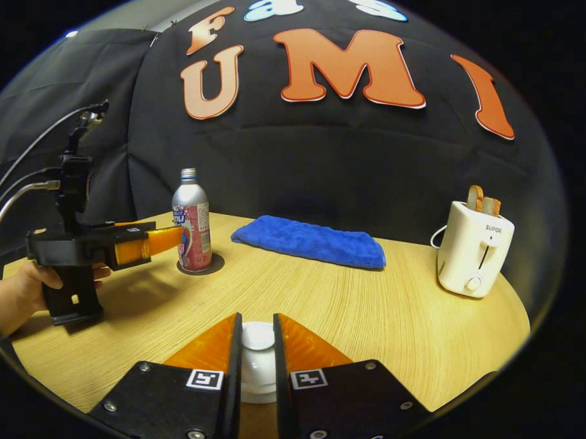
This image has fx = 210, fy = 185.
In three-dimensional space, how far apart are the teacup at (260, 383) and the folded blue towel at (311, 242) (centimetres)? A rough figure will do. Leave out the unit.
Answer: 38
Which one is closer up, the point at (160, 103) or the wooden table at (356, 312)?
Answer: wooden table at (356, 312)
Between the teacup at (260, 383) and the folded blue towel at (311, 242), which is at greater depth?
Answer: folded blue towel
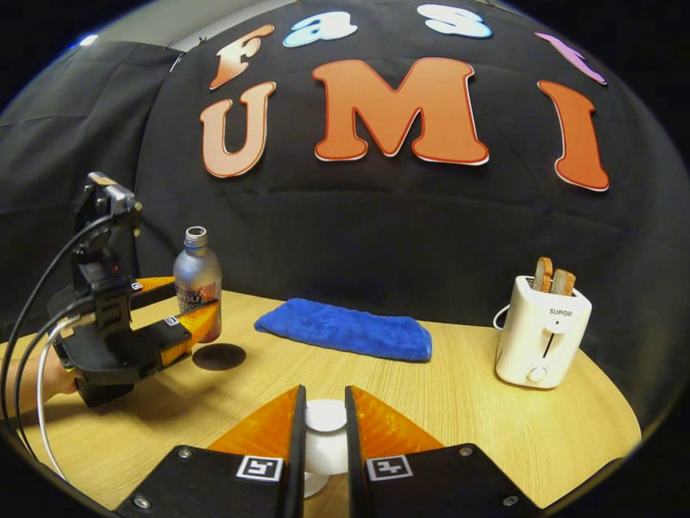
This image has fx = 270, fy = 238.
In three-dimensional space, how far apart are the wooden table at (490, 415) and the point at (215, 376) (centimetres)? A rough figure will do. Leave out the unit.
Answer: 39
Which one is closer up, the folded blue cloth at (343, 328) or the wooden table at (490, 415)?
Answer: wooden table
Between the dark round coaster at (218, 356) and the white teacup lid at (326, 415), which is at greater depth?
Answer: dark round coaster
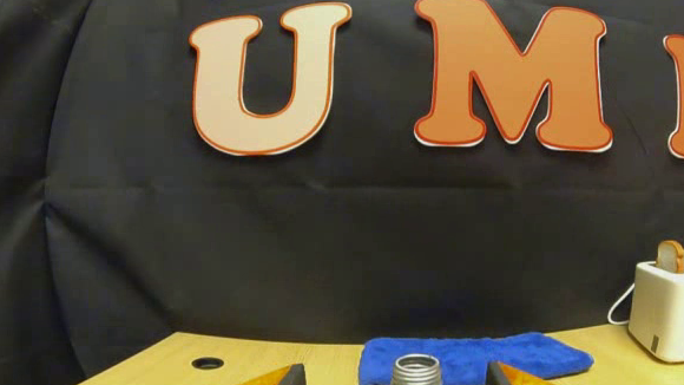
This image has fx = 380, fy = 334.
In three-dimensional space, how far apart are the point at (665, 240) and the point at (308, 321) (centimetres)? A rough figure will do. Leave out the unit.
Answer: 67
